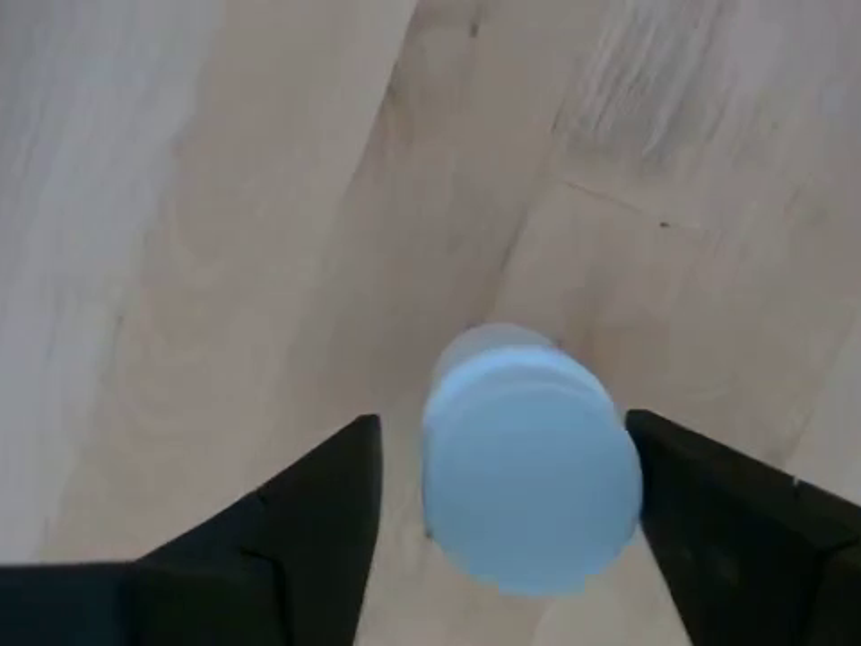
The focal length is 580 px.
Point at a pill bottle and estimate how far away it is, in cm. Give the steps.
Pixel: (530, 456)
Endpoints: (423, 456), (639, 463)
Size in the image = √((639 − 423)² + (463 − 456)²) = 216 px
True size ≈ 3.4 cm
Distance = focal length × true size / size in the image = 580 × 3.4 / 216 = 9.1 cm
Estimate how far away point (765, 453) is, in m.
0.161
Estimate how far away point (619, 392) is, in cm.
16.0
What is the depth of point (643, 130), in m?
0.152
